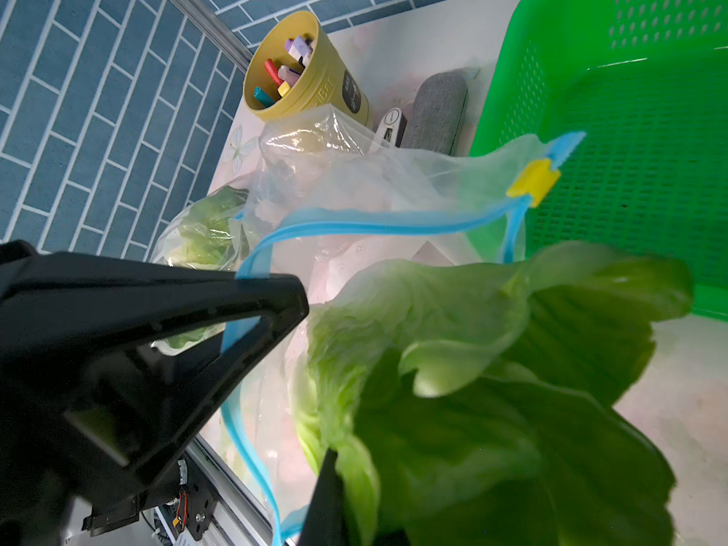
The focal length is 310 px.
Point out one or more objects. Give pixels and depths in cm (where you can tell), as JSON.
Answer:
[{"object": "chinese cabbages", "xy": [205, 231], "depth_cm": 43.3}, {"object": "yellow slider", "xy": [533, 182]}]

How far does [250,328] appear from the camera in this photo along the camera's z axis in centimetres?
10.8

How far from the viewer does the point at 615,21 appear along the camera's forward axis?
295 mm

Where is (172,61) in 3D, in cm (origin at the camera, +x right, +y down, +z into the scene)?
(-39.7, -40.7, 61.9)

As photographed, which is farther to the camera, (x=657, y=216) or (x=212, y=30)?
(x=212, y=30)

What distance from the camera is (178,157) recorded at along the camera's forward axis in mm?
663

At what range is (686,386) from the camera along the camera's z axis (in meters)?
0.247

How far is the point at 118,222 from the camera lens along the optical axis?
0.601m

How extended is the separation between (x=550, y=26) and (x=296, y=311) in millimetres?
343

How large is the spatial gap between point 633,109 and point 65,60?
0.799 metres

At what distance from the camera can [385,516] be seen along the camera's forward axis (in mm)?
65

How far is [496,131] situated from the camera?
276mm

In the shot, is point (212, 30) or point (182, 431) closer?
point (182, 431)

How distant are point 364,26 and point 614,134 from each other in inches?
16.80

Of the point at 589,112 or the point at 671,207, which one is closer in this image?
the point at 671,207

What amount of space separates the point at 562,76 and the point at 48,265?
16.83 inches

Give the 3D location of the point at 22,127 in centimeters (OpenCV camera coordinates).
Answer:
(-55.5, -22.1, 46.7)

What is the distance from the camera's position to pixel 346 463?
0.077m
